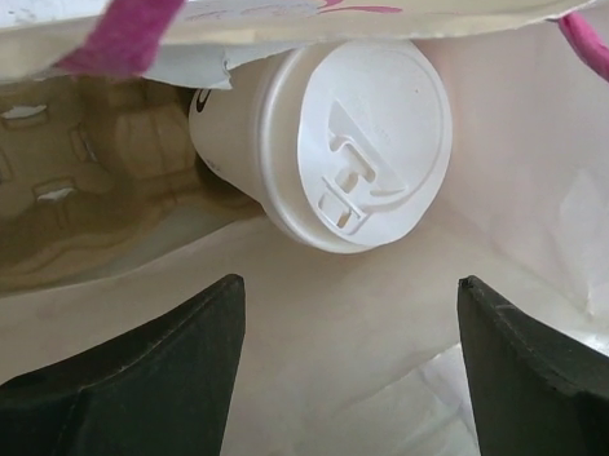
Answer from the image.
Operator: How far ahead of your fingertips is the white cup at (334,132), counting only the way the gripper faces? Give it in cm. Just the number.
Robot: 5.7
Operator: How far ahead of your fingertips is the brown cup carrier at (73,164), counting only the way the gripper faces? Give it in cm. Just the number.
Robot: 11.8
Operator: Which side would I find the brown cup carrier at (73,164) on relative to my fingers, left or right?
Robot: left
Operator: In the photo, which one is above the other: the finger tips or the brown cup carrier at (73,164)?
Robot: the brown cup carrier at (73,164)
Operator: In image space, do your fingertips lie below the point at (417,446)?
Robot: no
